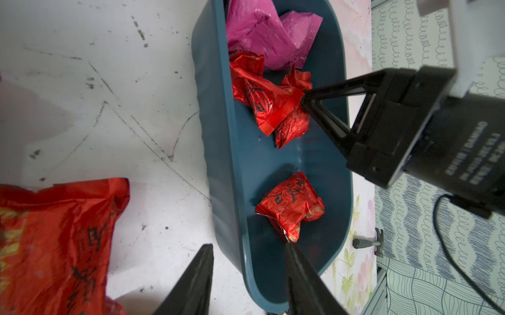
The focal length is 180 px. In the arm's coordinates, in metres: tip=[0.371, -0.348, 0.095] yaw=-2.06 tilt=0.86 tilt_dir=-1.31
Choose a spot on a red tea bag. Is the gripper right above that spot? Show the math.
Red tea bag: at (292, 204)
Going straight down, the gripper lands at: (192, 221)
Gap right in the picture ≈ 0.098 m
Gap up in the picture ≈ 0.005 m
Picture right, in the arm's axes = (cos(yaw), sin(yaw)) = (cos(-2.06), sin(-2.06)) = (-0.470, -0.883)
Picture up, in the arm's axes = (-sin(yaw), cos(yaw)) = (0.883, -0.470)
Move = gap right × picture right + gap up × picture up = 0.098 × (-0.470, -0.883) + 0.005 × (0.883, -0.470) = (-0.042, -0.089) m
Target = tip + move = (0.371, -0.348) + (-0.042, -0.089) = (0.329, -0.437) m
Length of the move = √((-0.042)² + (-0.089)²) = 0.098 m
Lined up (within 0.02 m)? 0.098 ≥ 0.02, so no
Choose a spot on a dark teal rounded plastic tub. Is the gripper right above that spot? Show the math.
Dark teal rounded plastic tub: at (248, 166)
Going straight down, the gripper lands at: (192, 221)
Gap right in the picture ≈ 0.058 m
Gap up in the picture ≈ 0.044 m
Picture right, in the arm's axes = (cos(yaw), sin(yaw)) = (cos(-2.06), sin(-2.06)) = (-0.470, -0.883)
Picture up, in the arm's axes = (-sin(yaw), cos(yaw)) = (0.883, -0.470)
Move = gap right × picture right + gap up × picture up = 0.058 × (-0.470, -0.883) + 0.044 × (0.883, -0.470) = (0.012, -0.072) m
Target = tip + move = (0.371, -0.348) + (0.012, -0.072) = (0.383, -0.420) m
Length of the move = √(0.012² + (-0.072)²) = 0.073 m
Lined up (within 0.02 m)? 0.073 ≥ 0.02, so no
